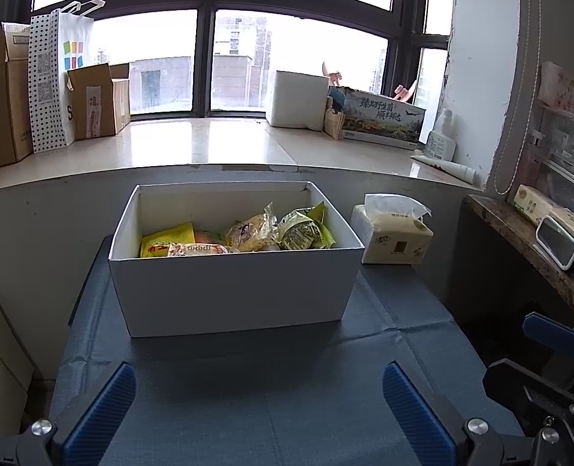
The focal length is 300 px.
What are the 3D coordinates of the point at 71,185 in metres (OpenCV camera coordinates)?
(-0.392, -0.102, 0.449)

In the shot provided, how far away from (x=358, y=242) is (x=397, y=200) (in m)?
0.187

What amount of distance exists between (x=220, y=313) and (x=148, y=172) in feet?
0.997

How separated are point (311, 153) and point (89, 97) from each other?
1.989ft

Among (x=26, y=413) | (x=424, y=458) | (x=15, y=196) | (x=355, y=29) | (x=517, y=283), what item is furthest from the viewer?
(x=517, y=283)

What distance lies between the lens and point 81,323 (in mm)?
325

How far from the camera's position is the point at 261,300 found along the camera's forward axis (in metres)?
0.343

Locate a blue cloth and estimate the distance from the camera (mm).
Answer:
(262,450), 232 mm

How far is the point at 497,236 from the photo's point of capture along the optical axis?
0.820 metres

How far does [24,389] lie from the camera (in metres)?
0.532

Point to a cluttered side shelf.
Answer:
[561,230]

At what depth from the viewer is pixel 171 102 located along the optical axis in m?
0.941

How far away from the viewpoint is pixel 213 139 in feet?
2.208

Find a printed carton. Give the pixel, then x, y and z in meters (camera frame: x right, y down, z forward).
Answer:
[379,124], at (0.291, -0.344, 0.873)

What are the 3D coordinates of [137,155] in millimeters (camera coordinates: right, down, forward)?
(-295, -167, 544)

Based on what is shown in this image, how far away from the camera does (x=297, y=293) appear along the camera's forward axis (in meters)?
0.352

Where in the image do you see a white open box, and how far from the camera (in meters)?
(235, 291), 0.326 meters

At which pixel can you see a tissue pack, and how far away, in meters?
(394, 237), 0.509 meters

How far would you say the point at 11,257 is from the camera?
0.460m

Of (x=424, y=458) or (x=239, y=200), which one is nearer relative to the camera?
(x=424, y=458)

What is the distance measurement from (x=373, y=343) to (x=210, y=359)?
8.44 inches

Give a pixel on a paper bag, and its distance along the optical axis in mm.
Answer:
[58, 78], 519 mm

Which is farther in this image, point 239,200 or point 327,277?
point 239,200
